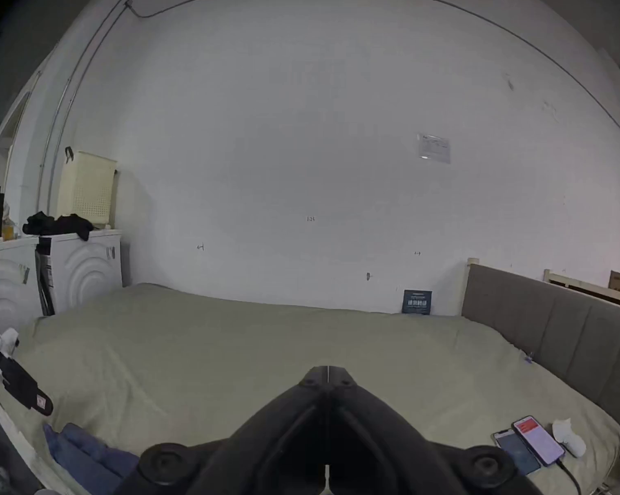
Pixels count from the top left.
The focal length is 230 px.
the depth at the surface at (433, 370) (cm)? 57.0
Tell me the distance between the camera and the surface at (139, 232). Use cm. 131.6
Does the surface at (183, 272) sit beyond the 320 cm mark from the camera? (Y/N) N.
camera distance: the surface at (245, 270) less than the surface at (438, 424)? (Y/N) N.
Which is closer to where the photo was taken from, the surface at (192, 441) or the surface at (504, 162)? surface at (192, 441)
